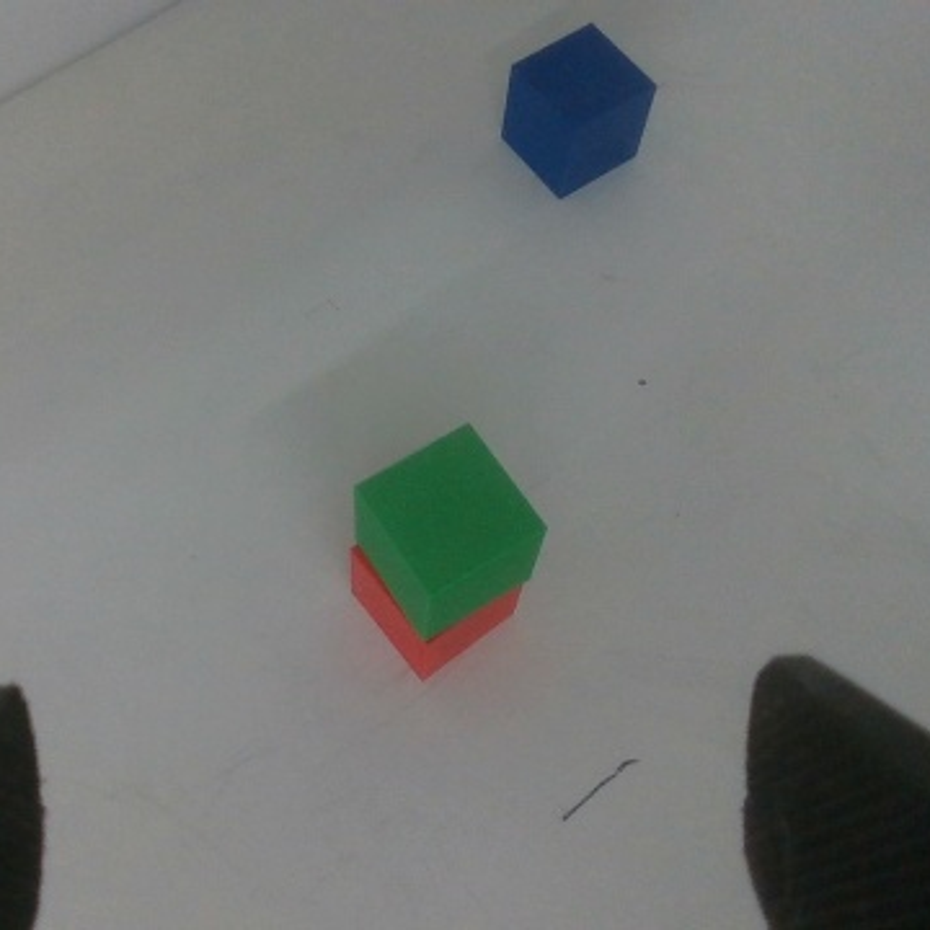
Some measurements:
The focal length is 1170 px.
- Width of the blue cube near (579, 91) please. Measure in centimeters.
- 6.8 centimeters
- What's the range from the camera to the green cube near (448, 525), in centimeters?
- 40.0 centimeters
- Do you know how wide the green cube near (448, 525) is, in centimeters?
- 5.8 centimeters
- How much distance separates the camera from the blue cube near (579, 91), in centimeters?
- 56.6 centimeters
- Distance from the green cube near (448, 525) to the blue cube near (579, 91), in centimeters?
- 27.2 centimeters
